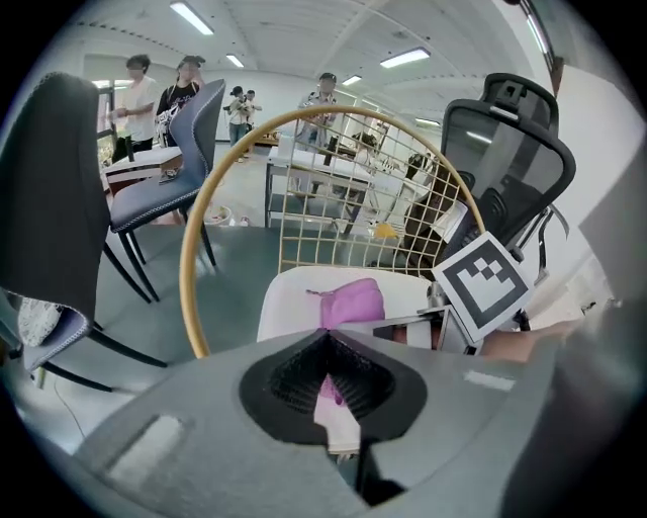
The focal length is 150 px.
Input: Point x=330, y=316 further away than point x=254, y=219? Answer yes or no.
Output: no
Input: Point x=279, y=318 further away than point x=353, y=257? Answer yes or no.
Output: no
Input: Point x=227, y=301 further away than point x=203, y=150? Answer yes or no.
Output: yes
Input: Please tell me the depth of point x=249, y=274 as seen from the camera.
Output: roughly 0.739 m
